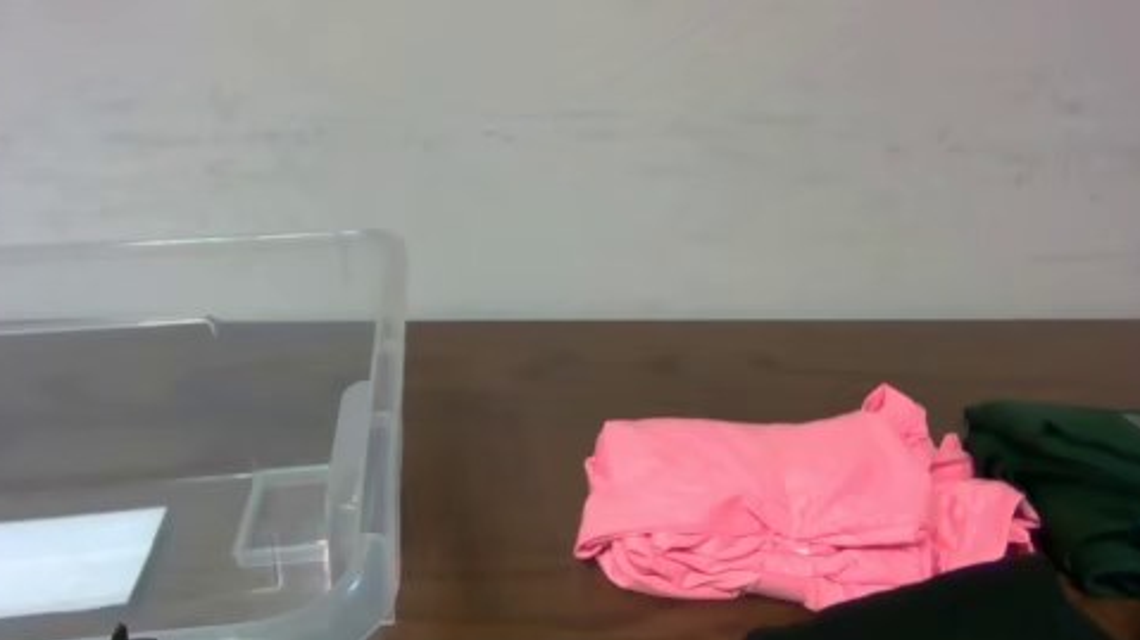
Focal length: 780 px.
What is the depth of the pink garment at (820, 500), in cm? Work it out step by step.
Actual span ≈ 19.1 cm
Edge pixels: (579, 532), (982, 479)
Span in pixels = √((982 − 579)² + (532 − 479)²) = 406 px
Distance from the camera = focal length × actual span / span in pixels = 780 × 19.1 / 406 = 36.7 cm
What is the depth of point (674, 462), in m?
0.374
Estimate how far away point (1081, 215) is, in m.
0.578
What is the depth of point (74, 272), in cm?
33.2
